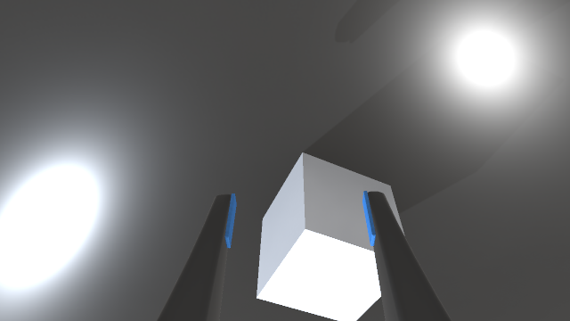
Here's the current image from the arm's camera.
* **z offset pixel (431, 270) from pixel (159, 26):** 0.07 metres.
* **z offset pixel (32, 233) from pixel (500, 148):** 0.03 metres.
* **z offset pixel (74, 267) from the block at pixel (321, 242):** 0.07 metres.
* **viewer distance to pixel (484, 61):** 0.13 metres.
